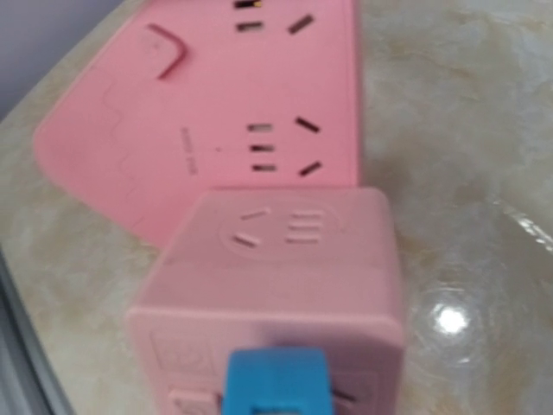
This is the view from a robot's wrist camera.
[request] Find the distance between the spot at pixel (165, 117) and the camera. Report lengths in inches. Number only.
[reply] 5.1
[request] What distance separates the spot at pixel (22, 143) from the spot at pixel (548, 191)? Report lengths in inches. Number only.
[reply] 19.1
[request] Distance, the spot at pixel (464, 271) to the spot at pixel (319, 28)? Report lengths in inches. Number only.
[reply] 6.8
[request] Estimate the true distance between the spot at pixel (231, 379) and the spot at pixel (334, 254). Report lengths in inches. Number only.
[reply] 1.5
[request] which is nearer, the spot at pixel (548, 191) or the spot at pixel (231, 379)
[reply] spot at pixel (231, 379)
